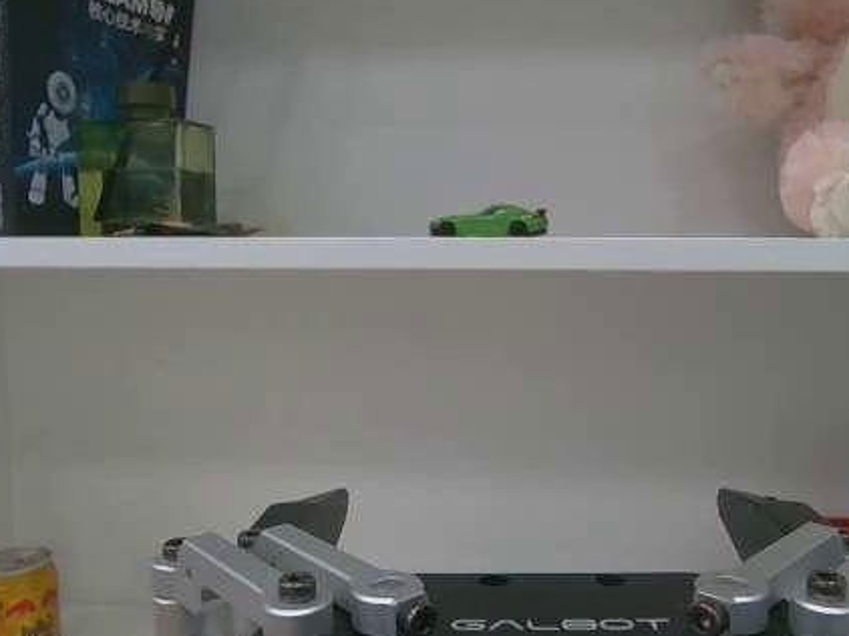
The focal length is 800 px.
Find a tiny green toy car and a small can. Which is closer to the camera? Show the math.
Tiny green toy car: pixel (491, 222), depth ~ 53.7 cm
Small can: pixel (25, 608), depth ~ 61.8 cm
Compare the depths: 53.7 < 61.8
Closer: tiny green toy car
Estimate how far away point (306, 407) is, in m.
0.719
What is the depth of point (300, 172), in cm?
69.9
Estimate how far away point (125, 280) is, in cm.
72.8
